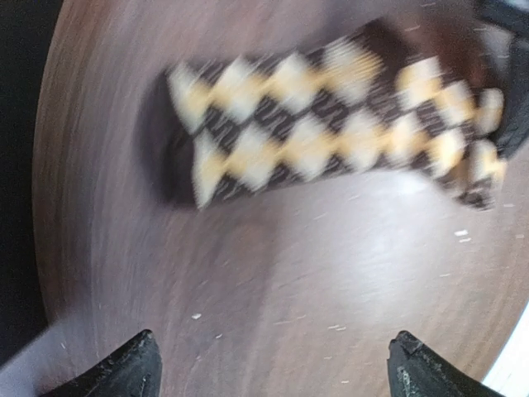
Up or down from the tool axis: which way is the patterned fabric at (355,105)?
up
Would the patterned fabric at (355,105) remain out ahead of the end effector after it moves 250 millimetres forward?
no
